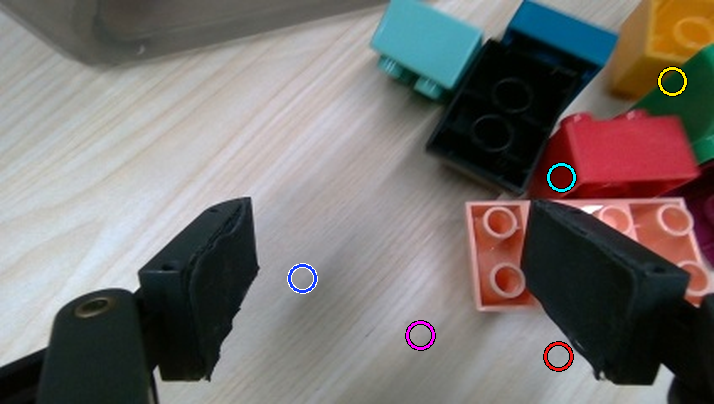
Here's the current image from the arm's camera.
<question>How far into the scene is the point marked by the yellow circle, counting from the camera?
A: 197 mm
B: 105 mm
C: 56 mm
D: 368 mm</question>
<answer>B: 105 mm</answer>
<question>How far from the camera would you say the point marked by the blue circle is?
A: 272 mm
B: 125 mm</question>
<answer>B: 125 mm</answer>
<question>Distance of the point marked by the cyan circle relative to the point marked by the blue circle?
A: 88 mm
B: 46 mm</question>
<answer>A: 88 mm</answer>
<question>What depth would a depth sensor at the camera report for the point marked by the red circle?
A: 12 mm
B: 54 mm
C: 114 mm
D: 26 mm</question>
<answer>C: 114 mm</answer>
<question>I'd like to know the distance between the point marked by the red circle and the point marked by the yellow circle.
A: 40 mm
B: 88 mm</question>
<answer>B: 88 mm</answer>
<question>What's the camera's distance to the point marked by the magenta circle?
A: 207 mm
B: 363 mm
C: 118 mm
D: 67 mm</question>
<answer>C: 118 mm</answer>
